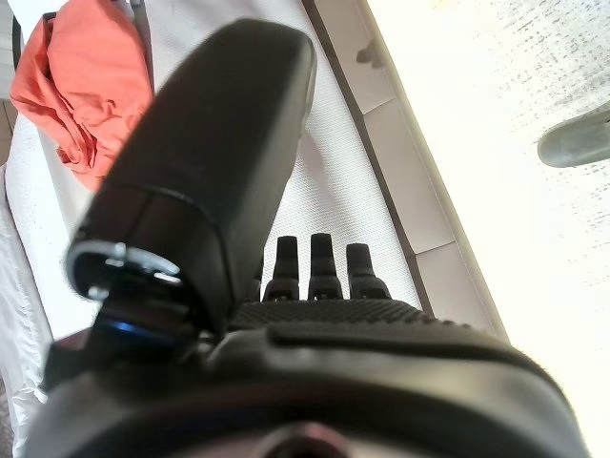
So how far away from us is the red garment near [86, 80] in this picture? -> 390 mm.
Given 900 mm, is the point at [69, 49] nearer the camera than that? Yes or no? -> Yes.
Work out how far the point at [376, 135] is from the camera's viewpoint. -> 444 mm.
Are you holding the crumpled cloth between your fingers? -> No, the cloth is lying away from my fingers.
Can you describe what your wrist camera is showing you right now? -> My black hand fills the lower part of the view, with its thumb reaching up and its fingertips pointing away from the camera. Beyond it is a white textured surface, with a crumpled coral-red cloth at the upper left. On the right, past a greyish tiled strip, there is a bright pale area with a grey rounded object at the edge.
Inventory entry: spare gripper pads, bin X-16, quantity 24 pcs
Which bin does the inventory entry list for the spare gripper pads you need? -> Bin X-16
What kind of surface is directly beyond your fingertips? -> A white, textured surface
